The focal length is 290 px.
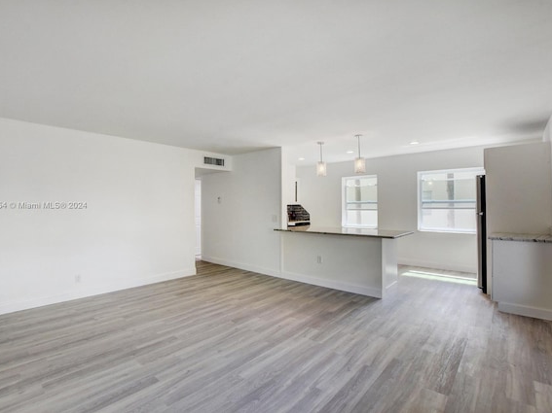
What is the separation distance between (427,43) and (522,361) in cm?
275

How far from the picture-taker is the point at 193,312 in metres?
3.68

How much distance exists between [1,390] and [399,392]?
9.71ft

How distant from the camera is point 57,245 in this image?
405 centimetres

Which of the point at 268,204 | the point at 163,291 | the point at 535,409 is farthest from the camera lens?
the point at 268,204

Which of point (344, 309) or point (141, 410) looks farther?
point (344, 309)

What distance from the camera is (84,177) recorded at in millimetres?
4297

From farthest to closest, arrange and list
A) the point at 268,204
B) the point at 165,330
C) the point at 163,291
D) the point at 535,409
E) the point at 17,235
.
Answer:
the point at 268,204 → the point at 163,291 → the point at 17,235 → the point at 165,330 → the point at 535,409

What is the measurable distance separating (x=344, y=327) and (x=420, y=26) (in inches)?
113

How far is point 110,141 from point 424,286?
568 centimetres

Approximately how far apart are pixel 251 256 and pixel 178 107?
3.55 metres

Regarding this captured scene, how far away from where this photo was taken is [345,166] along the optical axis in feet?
24.5

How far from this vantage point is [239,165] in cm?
617

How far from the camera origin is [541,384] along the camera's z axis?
85.9 inches

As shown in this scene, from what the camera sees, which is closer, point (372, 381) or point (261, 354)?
point (372, 381)

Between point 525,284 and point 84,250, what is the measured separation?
6.02 meters

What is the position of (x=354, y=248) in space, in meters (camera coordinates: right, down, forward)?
(1.25, 0.66, 4.55)

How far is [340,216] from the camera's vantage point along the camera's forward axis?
7649 millimetres

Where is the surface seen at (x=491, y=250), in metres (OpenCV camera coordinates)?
(2.86, 0.58, 3.83)

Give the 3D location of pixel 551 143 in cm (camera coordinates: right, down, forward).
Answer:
(354, -81, 371)

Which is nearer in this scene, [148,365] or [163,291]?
[148,365]

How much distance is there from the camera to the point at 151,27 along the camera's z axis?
1807 mm

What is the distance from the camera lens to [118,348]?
2.76 metres
